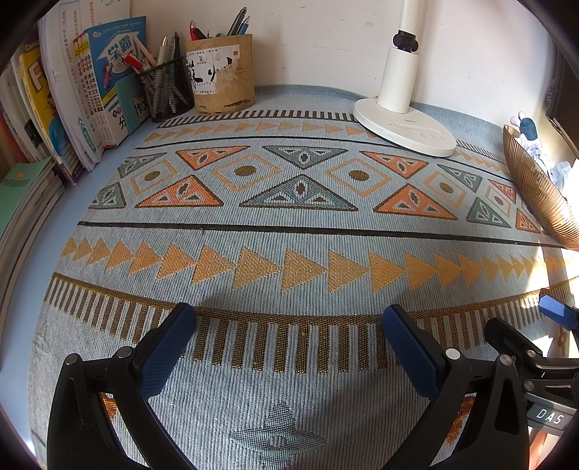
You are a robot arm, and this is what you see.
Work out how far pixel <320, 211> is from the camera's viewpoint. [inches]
6.3 in
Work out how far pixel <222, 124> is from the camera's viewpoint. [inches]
9.9 in
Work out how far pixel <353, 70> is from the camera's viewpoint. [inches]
11.0 in
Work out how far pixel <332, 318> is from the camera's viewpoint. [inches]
4.4 in
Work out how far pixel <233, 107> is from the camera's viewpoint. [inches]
10.6 in
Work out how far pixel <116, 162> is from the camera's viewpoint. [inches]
8.6 in
